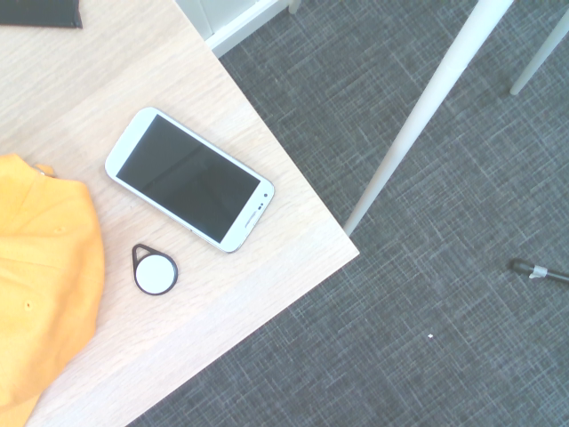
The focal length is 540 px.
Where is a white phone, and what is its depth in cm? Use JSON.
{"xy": [188, 177], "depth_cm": 46.9}
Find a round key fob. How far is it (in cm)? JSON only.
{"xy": [156, 269], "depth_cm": 46.9}
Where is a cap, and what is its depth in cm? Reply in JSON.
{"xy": [45, 294], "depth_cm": 40.1}
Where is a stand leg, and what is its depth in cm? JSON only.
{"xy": [417, 120], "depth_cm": 56.6}
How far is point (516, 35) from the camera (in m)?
1.247
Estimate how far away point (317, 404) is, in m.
1.184
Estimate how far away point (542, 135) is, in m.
1.234
